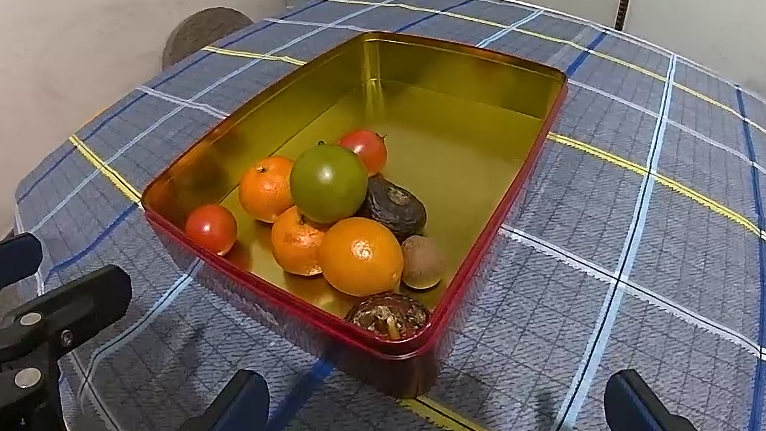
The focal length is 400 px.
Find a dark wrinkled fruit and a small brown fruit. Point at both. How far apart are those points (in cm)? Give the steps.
Dark wrinkled fruit: pixel (397, 208), depth ≈ 19.7 cm
Small brown fruit: pixel (423, 262), depth ≈ 18.4 cm
Gap in the image plane ≈ 2.9 cm
Depth gap = 19.7 - 18.4 = 1.3 cm
Straight-line distance = √(gap in the image plane² + depth gap²) = √(2.9² + 1.3²) = 3.2 cm
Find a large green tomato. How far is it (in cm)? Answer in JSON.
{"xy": [329, 182], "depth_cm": 16.9}
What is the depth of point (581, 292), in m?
0.199
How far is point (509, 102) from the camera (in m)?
0.296
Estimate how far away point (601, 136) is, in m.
0.291
